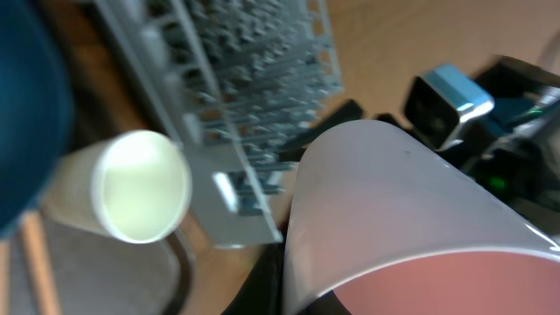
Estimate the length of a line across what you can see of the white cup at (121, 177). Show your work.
Actual size ≈ 6.9 cm
Endpoints: (106, 235), (135, 131)
Size in the image = √((135 - 106)² + (235 - 131)²) = 108 px
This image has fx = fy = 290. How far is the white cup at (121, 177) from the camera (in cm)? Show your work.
Depth = focal length · actual size / size in the image = 290 · 6.9 / 108 = 18.5 cm
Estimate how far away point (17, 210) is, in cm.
16.0
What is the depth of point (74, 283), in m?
0.224
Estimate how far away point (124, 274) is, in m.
0.263
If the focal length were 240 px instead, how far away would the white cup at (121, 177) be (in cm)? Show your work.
Depth = focal length · actual size / size in the image = 240 · 6.9 / 108 = 15.3 cm
